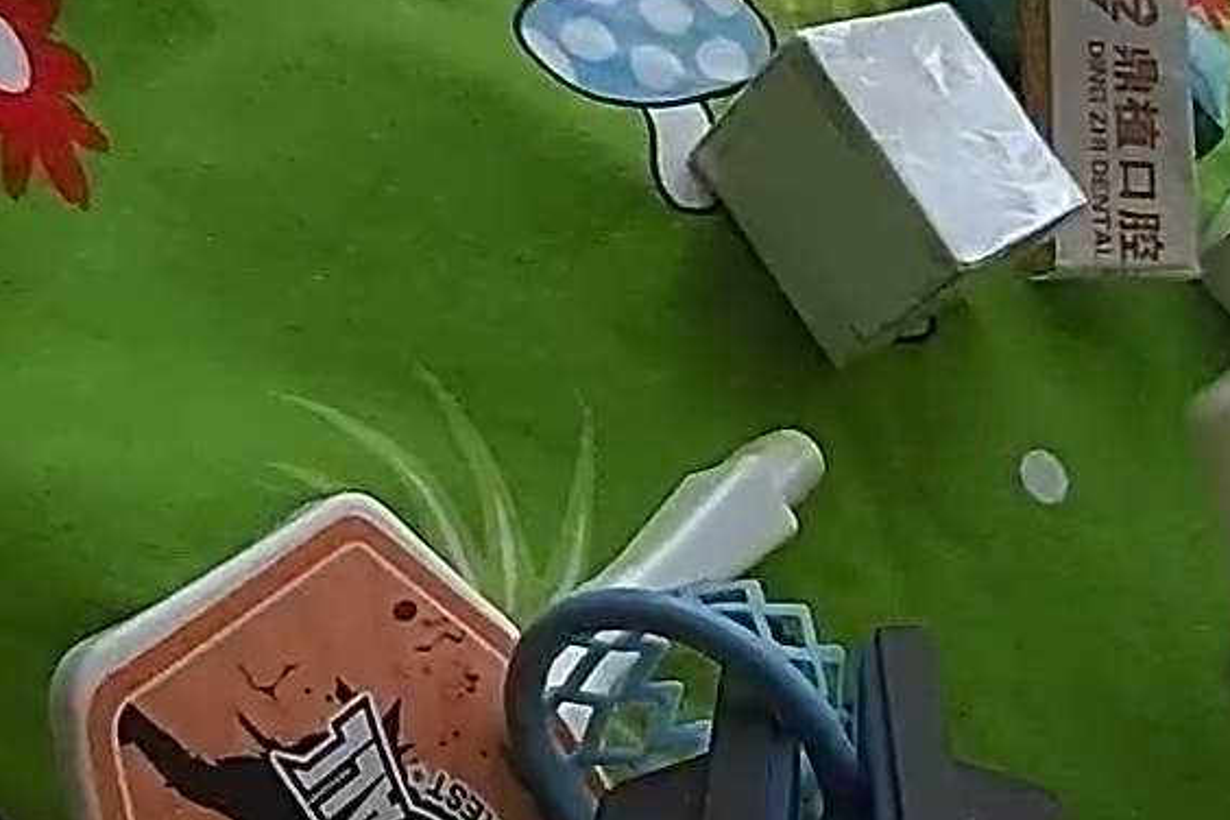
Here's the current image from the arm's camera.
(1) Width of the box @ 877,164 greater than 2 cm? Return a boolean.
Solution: True
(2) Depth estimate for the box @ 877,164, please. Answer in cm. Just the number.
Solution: 19.5
